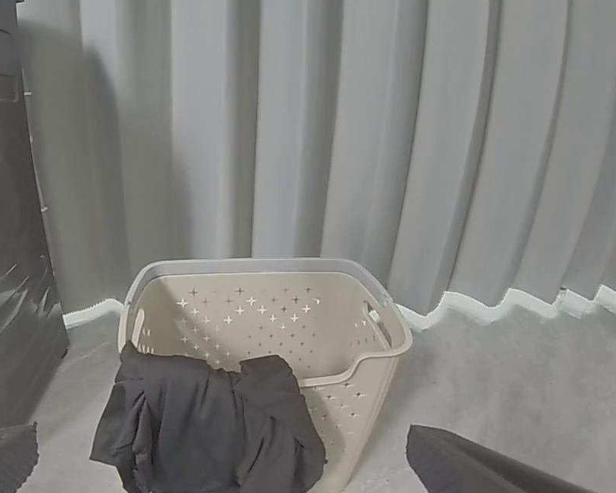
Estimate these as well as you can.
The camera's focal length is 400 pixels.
Of the spot at [141, 111] and the spot at [507, 155], the one in front from the camera's view is the spot at [141, 111].
Between the spot at [557, 278] and the spot at [235, 45], the object deeper in the scene is the spot at [557, 278].
The 3D distance between the spot at [235, 45] and the spot at [557, 278] comes to 119.8 centimetres.
The camera is separated from the spot at [181, 411] by 41.7 centimetres.
